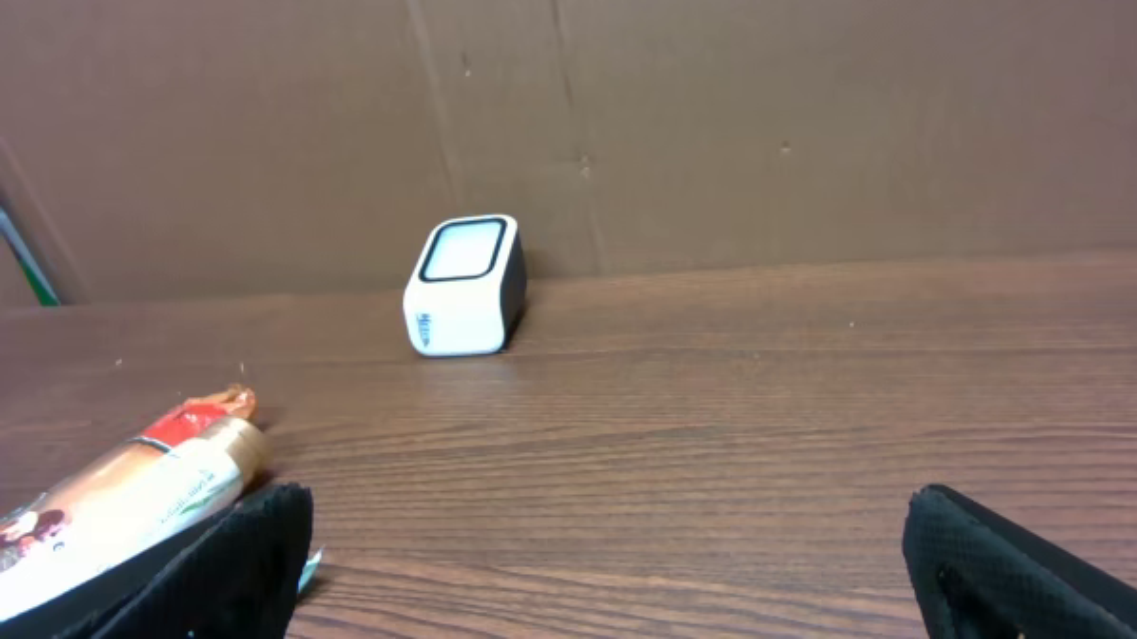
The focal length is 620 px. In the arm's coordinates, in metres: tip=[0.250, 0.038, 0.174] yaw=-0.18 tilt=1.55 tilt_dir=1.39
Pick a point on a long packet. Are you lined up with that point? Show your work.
Long packet: pixel (179, 470)
Spot straight below the gripper: below the picture
Error right in the picture ≈ -0.283 m
Error up in the picture ≈ 0.215 m
Picture right, in the arm's axes = (cos(yaw), sin(yaw)) = (cos(-0.18), sin(-0.18)) = (0.984, -0.179)
Picture up, in the arm's axes = (-sin(yaw), cos(yaw)) = (0.179, 0.984)
Move = error right × picture right + error up × picture up = -0.283 × (0.984, -0.179) + 0.215 × (0.179, 0.984) = (-0.240, 0.262) m
New position = tip + move = (0.250, 0.038) + (-0.240, 0.262) = (0.010, 0.300) m
Length of the move = √((-0.240)² + 0.262²) = 0.355 m
Lined up (within 0.02 m)? 0.355 ≥ 0.02, so no
